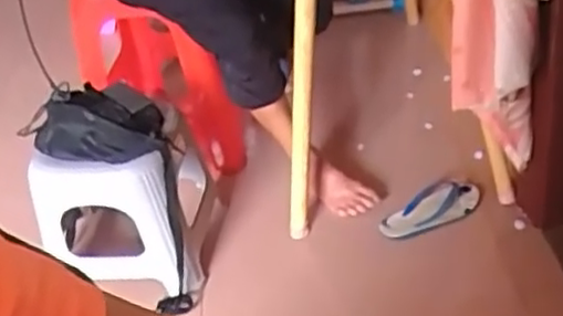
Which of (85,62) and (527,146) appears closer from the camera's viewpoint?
(527,146)

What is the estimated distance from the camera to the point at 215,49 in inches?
58.27

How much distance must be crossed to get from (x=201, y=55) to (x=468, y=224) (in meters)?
0.67

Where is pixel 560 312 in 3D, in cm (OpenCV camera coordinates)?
(51.7, 28.7, 132.1)

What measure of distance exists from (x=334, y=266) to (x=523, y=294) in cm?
39.8

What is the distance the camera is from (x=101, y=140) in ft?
4.30

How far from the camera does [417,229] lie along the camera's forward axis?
5.085ft

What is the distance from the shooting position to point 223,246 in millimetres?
1725

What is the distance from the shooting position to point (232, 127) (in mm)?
1672

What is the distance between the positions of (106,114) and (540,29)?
2.501 ft

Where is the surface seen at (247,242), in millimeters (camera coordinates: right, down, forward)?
(-78, 196, 1708)

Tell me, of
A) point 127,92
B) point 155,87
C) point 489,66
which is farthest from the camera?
point 155,87

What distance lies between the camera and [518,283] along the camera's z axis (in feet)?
4.62

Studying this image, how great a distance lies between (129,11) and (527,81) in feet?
2.69

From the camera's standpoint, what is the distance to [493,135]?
143.4 centimetres

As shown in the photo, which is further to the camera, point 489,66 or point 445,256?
point 445,256

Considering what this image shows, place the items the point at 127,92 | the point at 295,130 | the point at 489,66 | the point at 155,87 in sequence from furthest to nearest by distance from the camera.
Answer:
the point at 155,87, the point at 295,130, the point at 127,92, the point at 489,66

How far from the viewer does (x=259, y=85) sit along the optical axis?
148.7 centimetres

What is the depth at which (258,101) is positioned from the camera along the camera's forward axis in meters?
1.51

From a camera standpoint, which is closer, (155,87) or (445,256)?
(445,256)

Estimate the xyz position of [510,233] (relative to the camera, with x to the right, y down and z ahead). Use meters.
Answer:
(0.481, 0.159, 1.502)

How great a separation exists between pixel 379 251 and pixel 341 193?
6.59 inches
